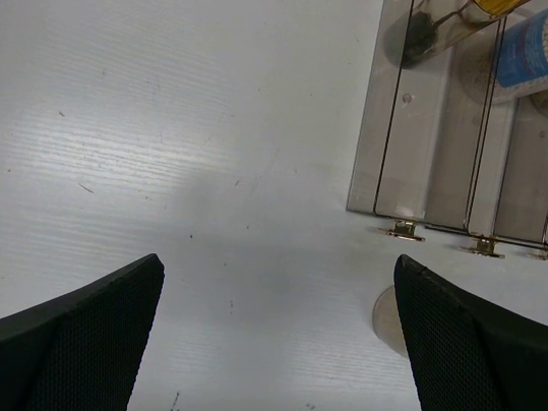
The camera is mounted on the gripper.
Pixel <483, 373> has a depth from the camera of seven centimetres.
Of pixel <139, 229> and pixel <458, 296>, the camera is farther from pixel <139, 229>.
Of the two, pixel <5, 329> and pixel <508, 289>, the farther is pixel <508, 289>.
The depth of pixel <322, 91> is thirty-four centimetres.
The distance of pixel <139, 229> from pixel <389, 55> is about twenty-six centimetres.
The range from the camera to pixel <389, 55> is thirty-six centimetres.
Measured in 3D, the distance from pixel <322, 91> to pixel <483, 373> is thirty centimetres.
